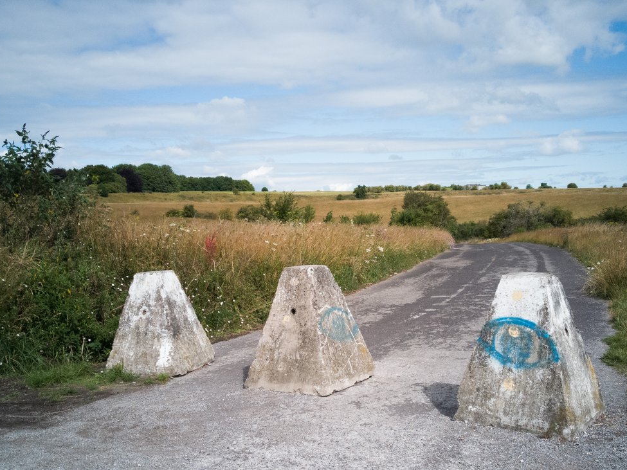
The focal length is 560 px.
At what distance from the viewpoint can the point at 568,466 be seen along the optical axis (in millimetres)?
3875

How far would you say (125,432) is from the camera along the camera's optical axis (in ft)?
16.1

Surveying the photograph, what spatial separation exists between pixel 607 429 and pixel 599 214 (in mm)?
58754

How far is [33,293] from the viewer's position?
808 cm

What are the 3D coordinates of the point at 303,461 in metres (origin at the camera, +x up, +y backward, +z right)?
(-1.66, -4.09, -0.07)

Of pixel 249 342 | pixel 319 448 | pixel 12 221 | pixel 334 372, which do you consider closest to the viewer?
pixel 319 448

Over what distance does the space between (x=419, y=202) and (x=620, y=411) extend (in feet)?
183

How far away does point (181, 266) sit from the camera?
34.9ft

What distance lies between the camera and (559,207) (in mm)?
67897

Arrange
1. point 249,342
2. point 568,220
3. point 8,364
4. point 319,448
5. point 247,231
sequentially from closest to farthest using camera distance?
point 319,448 → point 8,364 → point 249,342 → point 247,231 → point 568,220

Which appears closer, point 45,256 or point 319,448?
point 319,448

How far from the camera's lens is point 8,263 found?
851cm

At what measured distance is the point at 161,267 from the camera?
10544 millimetres

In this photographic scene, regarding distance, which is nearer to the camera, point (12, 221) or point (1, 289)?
point (1, 289)

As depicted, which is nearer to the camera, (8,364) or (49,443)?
(49,443)

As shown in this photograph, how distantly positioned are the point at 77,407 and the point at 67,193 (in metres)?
6.26

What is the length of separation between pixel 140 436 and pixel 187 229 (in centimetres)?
725

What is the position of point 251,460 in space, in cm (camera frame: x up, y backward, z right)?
(-167, -416, -46)

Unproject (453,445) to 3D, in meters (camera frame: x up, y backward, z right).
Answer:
(-1.62, -4.31, 1.08)

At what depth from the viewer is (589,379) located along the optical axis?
4731mm

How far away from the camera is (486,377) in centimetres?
467

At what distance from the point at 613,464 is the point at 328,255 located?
35.0ft

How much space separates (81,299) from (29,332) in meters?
0.82
